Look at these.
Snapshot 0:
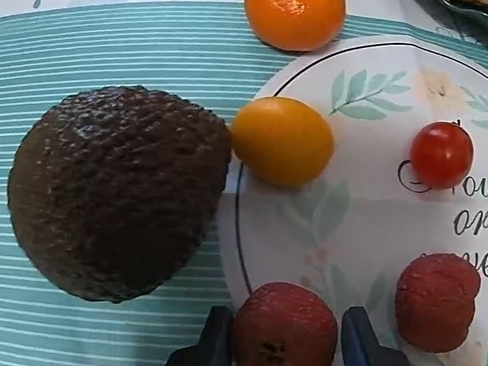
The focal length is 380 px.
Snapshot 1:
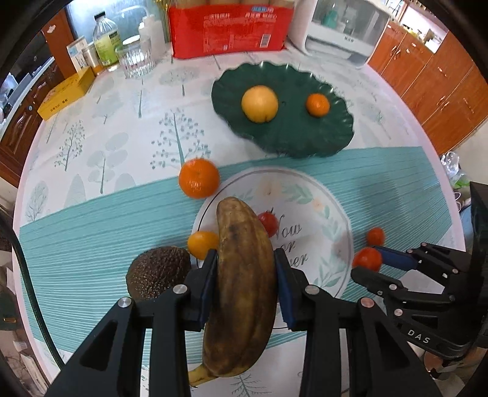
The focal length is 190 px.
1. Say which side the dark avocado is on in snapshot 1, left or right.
left
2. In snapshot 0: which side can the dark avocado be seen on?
left
